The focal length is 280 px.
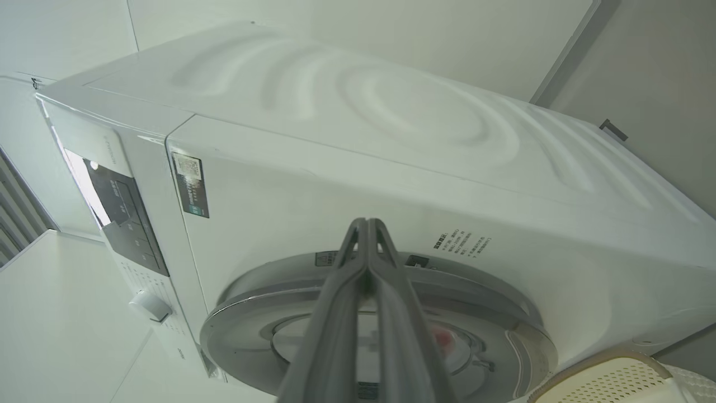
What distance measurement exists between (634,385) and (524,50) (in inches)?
28.36

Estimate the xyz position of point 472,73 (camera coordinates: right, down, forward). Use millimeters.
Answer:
(299, -385, 699)

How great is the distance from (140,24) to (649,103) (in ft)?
3.739

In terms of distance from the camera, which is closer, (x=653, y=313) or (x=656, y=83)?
(x=653, y=313)

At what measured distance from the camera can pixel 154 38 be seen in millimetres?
652

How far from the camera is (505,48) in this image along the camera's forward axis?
655 millimetres

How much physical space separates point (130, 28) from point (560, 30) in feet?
3.388

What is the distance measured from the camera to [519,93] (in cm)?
72.3

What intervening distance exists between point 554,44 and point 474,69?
190 millimetres

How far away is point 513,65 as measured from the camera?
680 mm

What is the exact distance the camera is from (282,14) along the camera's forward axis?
24.83 inches

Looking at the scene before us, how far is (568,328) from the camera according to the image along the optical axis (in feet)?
1.056

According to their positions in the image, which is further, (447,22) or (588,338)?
(447,22)

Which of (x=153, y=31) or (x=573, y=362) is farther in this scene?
(x=153, y=31)

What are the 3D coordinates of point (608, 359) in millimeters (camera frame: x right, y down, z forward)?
(342, 186, 355)

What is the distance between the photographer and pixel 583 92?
68.3 cm

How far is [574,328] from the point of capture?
0.324 m
